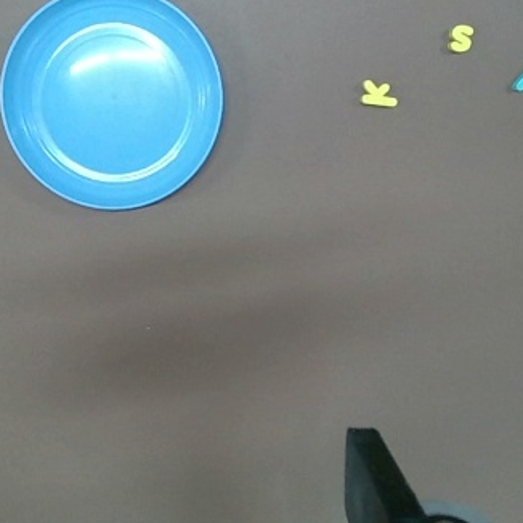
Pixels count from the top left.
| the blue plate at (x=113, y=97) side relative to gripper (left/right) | Left. |
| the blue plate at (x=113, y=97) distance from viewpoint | 0.57 metres. |
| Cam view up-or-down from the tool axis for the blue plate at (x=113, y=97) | Up. |
